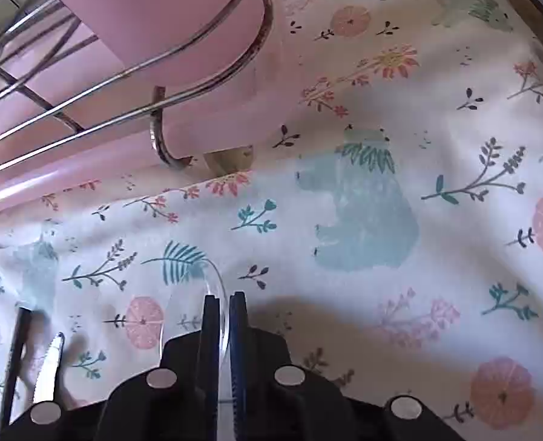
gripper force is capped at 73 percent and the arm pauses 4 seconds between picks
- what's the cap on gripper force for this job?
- the gripper force is capped at 73 percent.
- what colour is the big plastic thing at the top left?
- pink
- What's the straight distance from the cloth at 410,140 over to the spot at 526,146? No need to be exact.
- 0.05 meters
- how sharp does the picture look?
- a bit soft and blurry
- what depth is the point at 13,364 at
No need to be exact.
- 0.15 meters
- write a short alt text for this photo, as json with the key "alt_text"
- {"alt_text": "a gripper over a floral patterned cloth, near a plastic container and metal wire"}
